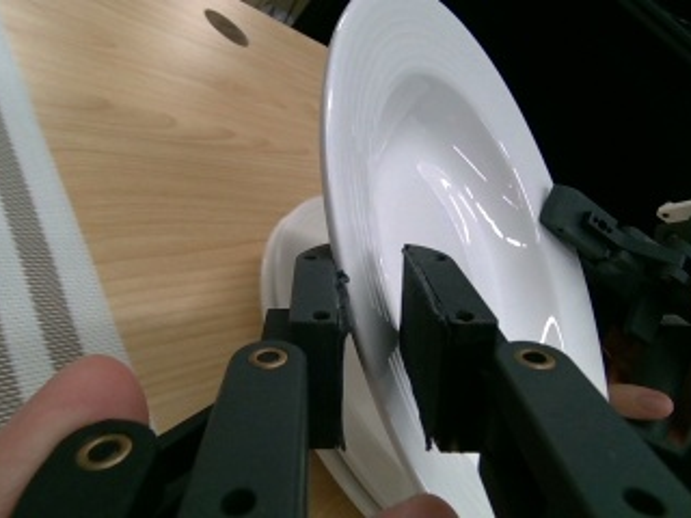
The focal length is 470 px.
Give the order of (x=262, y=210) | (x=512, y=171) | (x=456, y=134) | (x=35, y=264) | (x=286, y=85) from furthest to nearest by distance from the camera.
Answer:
(x=286, y=85) → (x=262, y=210) → (x=512, y=171) → (x=456, y=134) → (x=35, y=264)

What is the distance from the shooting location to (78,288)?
0.586 feet

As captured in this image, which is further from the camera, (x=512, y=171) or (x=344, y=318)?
(x=512, y=171)

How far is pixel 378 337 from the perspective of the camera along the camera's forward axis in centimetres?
10.4

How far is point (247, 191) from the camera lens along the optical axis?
0.991 ft

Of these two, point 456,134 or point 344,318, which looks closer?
point 344,318

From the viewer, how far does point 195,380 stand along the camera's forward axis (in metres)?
0.19

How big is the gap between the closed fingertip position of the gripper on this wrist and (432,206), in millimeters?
103

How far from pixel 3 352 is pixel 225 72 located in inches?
11.93

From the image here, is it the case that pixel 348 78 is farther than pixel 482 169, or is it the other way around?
pixel 482 169

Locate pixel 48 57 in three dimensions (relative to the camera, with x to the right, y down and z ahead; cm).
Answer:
(-16.1, -10.9, 24.7)

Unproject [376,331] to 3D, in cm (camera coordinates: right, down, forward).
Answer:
(0.7, 1.6, 10.4)

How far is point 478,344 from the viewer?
0.08m

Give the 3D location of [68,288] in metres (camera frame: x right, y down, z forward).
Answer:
(-0.107, 0.011, 0.176)

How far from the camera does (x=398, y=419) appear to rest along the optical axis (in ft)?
0.32

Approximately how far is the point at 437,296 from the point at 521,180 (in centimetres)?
17.8

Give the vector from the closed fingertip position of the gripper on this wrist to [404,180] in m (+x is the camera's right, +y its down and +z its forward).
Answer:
(0.018, -0.040, 0.080)

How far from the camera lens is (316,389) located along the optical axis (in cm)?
8.1

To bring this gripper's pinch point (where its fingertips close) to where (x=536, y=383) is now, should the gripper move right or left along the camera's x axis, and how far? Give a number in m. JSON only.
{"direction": "right", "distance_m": 0.021}

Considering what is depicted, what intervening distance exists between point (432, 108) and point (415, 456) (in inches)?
5.87

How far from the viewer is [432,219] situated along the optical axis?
0.20 metres

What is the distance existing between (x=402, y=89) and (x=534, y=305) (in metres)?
0.13

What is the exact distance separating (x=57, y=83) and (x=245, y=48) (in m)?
0.24

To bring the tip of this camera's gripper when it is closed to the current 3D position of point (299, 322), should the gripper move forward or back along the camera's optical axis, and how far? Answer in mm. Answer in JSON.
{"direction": "back", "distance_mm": 35}

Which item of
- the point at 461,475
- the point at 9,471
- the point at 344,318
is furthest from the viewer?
the point at 461,475

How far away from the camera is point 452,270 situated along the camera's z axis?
0.10 meters

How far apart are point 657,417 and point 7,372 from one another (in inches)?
11.68
